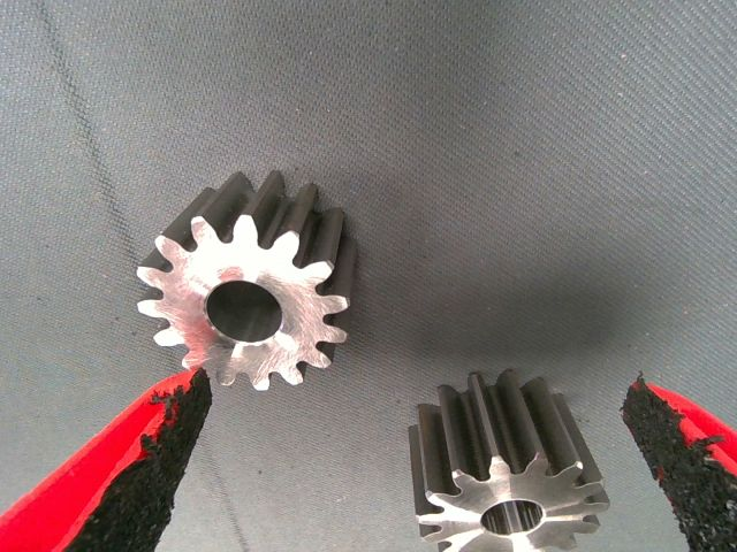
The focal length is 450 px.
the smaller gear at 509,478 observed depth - 100 millimetres
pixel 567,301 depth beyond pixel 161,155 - 21 millimetres
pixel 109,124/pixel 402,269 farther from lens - Pixel 402,269
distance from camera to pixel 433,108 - 90 millimetres
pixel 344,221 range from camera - 103 millimetres
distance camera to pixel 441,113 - 91 millimetres
